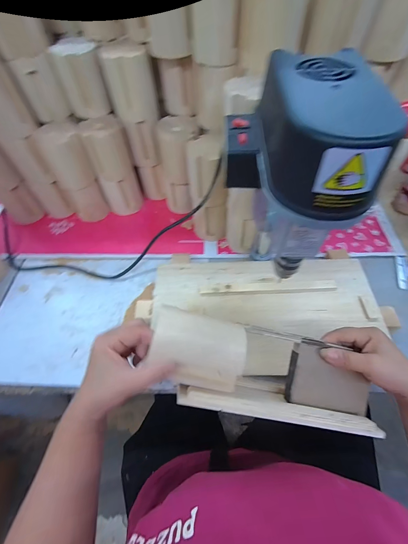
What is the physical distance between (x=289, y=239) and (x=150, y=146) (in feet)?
1.332

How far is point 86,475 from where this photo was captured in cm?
25.3

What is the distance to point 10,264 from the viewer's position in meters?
0.557

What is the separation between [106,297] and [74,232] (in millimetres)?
211

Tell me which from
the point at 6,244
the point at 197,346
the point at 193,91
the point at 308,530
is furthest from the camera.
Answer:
the point at 6,244

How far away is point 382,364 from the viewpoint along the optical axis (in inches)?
11.28

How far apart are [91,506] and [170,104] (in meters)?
0.607

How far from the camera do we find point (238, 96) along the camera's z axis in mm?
321

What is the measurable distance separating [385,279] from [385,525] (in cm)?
41.7

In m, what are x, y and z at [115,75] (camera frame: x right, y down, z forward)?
(-0.148, -0.329, 0.432)

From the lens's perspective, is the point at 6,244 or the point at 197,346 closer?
the point at 197,346

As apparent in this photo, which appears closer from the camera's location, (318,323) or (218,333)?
(218,333)

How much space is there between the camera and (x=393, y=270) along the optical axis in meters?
0.511

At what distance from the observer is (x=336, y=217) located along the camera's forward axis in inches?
7.99

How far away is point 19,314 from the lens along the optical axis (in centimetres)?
48.6

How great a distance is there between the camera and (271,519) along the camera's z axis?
197 millimetres

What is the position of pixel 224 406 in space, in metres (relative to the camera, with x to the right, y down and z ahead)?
(0.022, 0.143, 0.276)

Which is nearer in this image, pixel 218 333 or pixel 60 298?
pixel 218 333

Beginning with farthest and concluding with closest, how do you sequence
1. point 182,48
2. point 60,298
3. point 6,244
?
point 6,244 > point 60,298 > point 182,48

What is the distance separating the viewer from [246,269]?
502 millimetres

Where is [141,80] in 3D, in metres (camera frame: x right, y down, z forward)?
(-0.108, -0.335, 0.452)

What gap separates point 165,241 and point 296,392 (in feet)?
1.338

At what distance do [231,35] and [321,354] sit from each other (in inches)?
16.96
